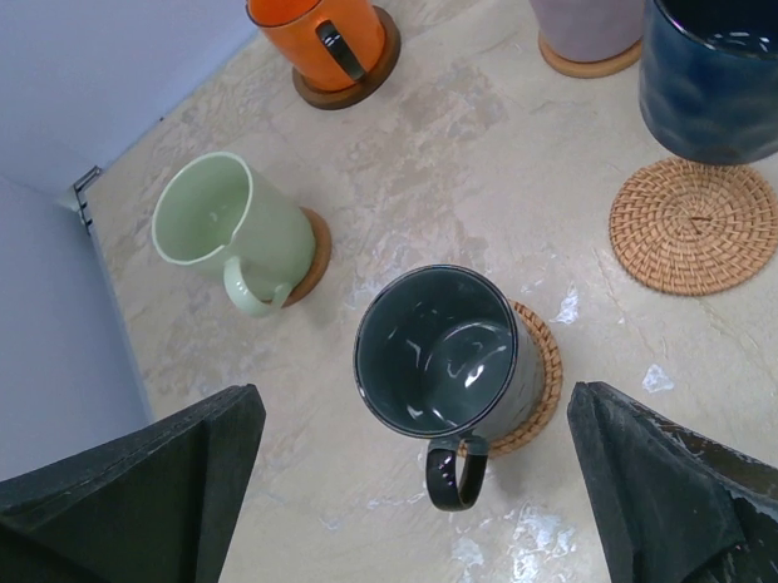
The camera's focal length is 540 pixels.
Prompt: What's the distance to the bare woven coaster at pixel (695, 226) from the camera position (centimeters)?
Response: 33.3cm.

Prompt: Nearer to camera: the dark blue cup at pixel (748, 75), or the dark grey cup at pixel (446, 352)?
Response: The dark blue cup.

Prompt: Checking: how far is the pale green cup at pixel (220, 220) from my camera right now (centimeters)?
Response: 41.9cm.

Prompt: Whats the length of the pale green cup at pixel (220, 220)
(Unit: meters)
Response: 0.118m.

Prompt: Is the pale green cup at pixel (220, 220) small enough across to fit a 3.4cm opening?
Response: Nope.

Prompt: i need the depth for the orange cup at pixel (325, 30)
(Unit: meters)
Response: 0.401m.

